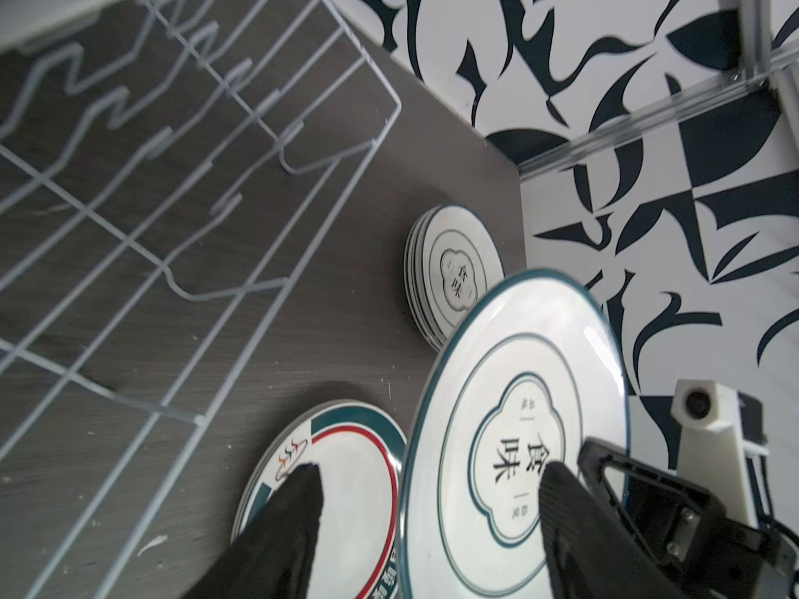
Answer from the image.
Prompt: How far is it, along the gripper's heading, from the fingertips to the white-backed plate seen at (527, 388) (cm)?
Response: 8.3cm

Prompt: Compute the lateral displacement of the white-backed plate seen at (527, 388) from the center of the fingertips. [cm]
Response: right by 5.4cm

